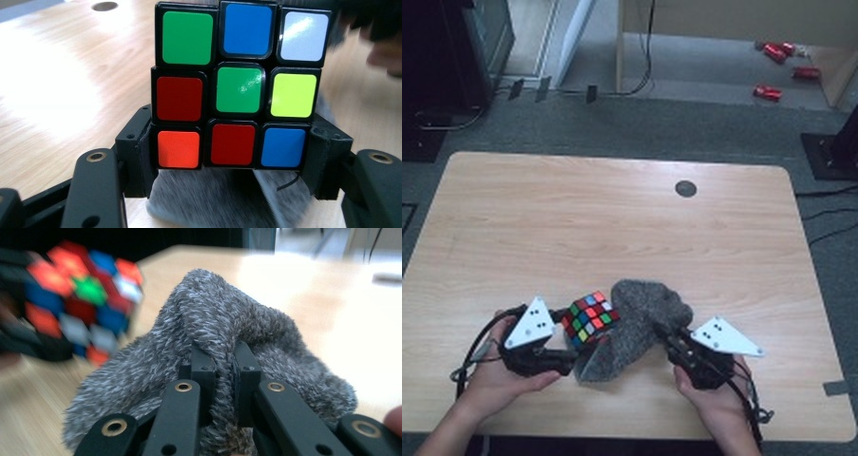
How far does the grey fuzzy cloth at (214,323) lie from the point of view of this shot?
9.4 cm, roughly.
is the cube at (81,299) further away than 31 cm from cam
Nope
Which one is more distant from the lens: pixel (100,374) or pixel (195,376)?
Pixel (100,374).
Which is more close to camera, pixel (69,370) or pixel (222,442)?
The closer one is pixel (222,442).
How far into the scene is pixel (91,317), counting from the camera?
The camera is 13.5 cm from pixel (91,317).
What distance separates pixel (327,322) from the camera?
Roughly 26.1 cm from the viewpoint.
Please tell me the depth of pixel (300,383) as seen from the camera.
Close to 11.2 cm.
